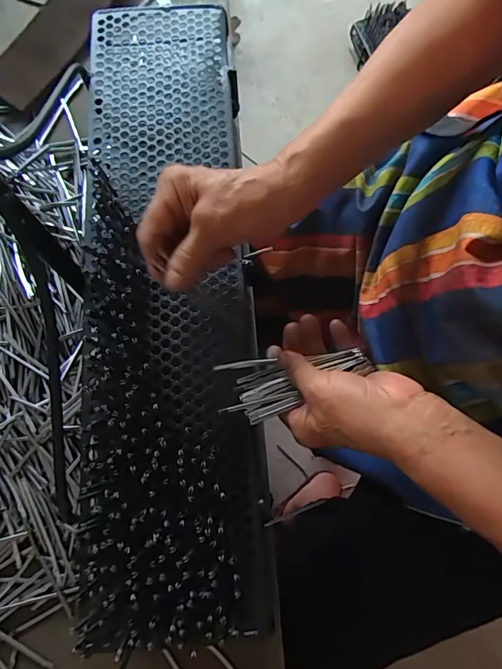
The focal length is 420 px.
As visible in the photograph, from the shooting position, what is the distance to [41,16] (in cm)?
53.5

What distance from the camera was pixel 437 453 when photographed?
258mm

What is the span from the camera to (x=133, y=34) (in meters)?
0.436

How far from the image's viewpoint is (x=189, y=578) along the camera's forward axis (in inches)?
11.62

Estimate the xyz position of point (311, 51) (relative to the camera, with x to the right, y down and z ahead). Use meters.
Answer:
(0.169, -0.791, 1.147)

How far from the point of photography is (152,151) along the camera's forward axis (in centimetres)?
40.3

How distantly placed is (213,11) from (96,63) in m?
0.140

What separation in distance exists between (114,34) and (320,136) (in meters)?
0.313

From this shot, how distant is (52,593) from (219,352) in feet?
0.948

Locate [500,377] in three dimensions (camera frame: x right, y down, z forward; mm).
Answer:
(155, 27, 263)

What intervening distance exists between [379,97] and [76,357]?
0.368 meters

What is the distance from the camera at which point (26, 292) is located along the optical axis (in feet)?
1.423

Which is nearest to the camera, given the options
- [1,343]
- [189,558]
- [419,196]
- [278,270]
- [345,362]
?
[189,558]

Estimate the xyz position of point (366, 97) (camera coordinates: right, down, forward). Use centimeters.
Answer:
(7.9, -16.4, 28.5)

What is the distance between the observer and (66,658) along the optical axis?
40.0 cm

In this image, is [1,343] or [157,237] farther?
[1,343]

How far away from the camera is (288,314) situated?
54.8 cm

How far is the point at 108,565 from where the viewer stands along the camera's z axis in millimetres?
295

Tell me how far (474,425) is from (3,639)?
46.2 cm

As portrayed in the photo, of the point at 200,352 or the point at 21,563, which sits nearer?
the point at 200,352

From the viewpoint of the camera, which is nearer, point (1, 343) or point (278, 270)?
point (1, 343)

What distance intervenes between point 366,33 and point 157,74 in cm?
88.9

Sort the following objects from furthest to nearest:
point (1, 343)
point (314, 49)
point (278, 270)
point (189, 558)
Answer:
point (314, 49) > point (278, 270) > point (1, 343) > point (189, 558)
